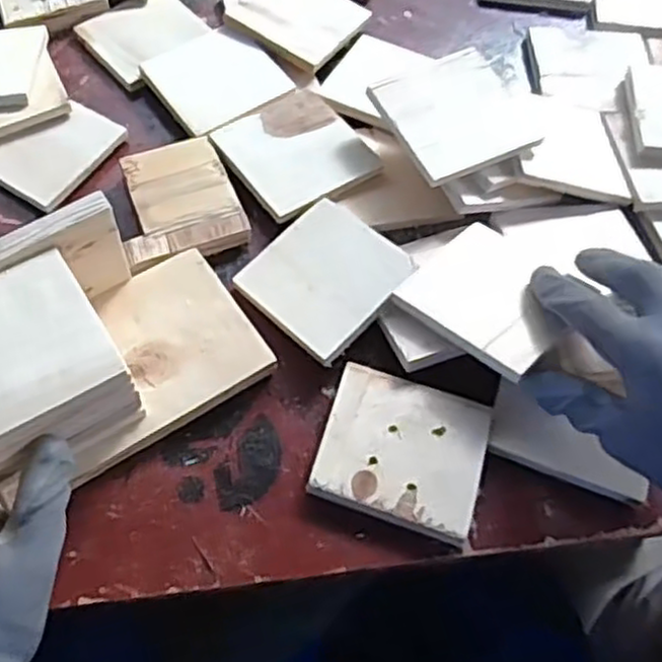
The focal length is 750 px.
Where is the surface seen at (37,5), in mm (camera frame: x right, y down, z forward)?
(-250, -275, 582)

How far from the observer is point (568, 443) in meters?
0.47

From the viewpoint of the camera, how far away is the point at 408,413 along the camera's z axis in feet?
1.50

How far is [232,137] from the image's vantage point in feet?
1.75

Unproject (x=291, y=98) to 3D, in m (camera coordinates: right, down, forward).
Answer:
(-0.035, -0.178, 0.555)

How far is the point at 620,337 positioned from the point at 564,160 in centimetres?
17.7

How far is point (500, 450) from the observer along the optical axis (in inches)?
18.13

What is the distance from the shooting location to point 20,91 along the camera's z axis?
0.53 meters

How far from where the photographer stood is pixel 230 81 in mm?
563

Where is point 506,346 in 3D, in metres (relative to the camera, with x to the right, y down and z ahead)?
(0.096, 0.006, 0.451)

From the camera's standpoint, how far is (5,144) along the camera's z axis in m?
0.53

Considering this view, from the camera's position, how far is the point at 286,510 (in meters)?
0.44

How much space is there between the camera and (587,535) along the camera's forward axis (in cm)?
45.3
